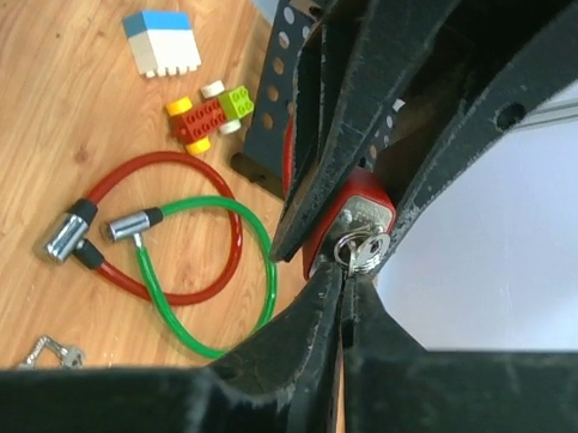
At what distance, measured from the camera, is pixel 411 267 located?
94.2 cm

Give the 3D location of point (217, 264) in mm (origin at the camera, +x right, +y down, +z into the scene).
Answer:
(-82, 58, 630)

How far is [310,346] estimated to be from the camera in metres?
0.087

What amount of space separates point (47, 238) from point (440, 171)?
0.411 metres

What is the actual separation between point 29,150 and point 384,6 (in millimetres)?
423

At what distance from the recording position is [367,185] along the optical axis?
0.505 feet

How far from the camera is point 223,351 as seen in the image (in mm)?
606

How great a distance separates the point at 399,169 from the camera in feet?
0.535

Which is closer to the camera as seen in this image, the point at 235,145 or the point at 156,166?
the point at 156,166

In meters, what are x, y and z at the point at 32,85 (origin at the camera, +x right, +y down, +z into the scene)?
(-0.219, -0.114, 0.480)

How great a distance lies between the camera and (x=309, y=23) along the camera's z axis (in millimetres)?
762

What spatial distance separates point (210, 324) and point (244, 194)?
6.83 inches

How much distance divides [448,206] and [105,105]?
64.4 centimetres

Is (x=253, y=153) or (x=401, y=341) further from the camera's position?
(x=253, y=153)

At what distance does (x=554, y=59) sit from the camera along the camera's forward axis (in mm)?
122

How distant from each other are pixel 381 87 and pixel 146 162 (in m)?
0.453

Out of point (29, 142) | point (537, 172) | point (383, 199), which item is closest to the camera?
point (383, 199)

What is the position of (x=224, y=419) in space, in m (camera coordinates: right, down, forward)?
(-0.005, 0.017, 0.044)

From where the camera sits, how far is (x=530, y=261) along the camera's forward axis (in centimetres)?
81.5

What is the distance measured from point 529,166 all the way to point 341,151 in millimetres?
861

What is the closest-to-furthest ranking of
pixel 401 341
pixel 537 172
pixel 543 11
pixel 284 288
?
pixel 401 341
pixel 543 11
pixel 284 288
pixel 537 172

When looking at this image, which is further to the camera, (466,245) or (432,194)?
(466,245)

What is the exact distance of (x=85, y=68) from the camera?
1.714 ft
